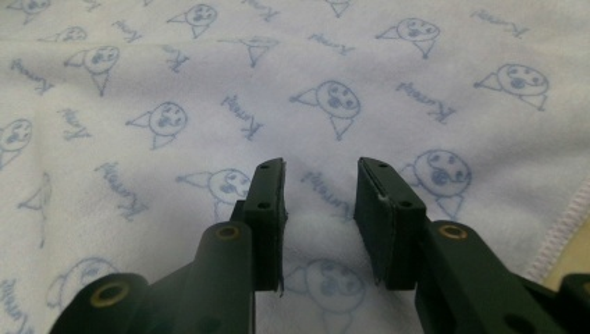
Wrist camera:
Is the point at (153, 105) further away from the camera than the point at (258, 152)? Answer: yep
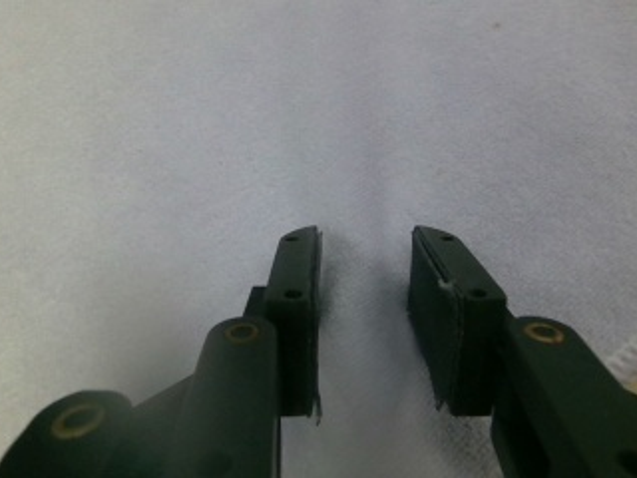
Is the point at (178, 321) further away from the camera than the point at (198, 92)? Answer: nope
